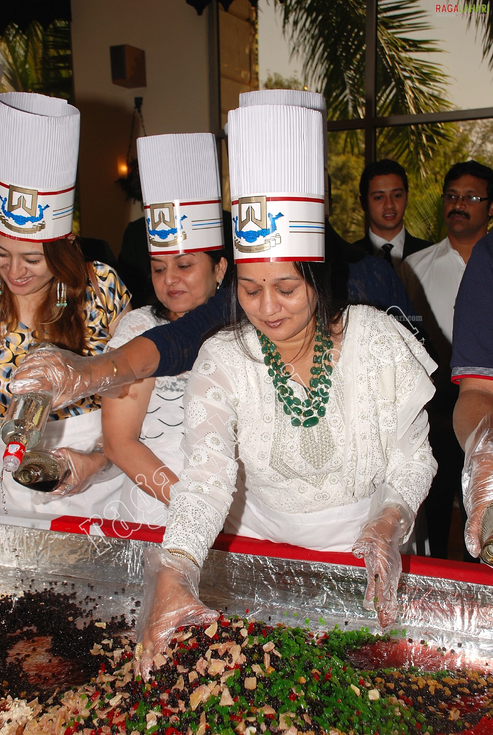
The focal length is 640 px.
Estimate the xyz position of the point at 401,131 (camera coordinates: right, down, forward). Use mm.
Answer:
(1057, -1611, 4340)

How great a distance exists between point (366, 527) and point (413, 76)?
386 centimetres

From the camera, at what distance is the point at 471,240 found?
3014 millimetres

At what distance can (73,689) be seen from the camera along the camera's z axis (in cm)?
116

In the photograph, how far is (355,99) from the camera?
172 inches

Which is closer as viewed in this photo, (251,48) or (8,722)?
(8,722)

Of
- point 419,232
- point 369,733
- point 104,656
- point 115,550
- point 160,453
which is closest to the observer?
point 369,733

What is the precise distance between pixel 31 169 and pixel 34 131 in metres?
0.11

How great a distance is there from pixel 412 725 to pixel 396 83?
13.6 ft

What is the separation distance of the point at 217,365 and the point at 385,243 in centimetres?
195

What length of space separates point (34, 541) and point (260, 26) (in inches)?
166

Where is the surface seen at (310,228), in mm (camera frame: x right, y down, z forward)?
(137, -298, 1371)

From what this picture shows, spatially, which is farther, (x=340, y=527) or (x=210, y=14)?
(x=210, y=14)

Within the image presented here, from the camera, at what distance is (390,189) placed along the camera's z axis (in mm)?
3094

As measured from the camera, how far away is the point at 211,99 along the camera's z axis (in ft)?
15.2

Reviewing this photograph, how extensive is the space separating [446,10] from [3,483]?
13.1 feet

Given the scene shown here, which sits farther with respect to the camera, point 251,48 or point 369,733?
point 251,48

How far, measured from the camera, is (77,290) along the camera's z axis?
1969 mm

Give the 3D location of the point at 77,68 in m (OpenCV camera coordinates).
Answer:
(-1.33, -2.37, 5.04)

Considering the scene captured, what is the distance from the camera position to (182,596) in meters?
1.13

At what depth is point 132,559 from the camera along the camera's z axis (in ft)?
4.74

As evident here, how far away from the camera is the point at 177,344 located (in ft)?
5.43

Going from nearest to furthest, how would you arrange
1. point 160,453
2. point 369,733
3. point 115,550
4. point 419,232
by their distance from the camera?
point 369,733 < point 115,550 < point 160,453 < point 419,232
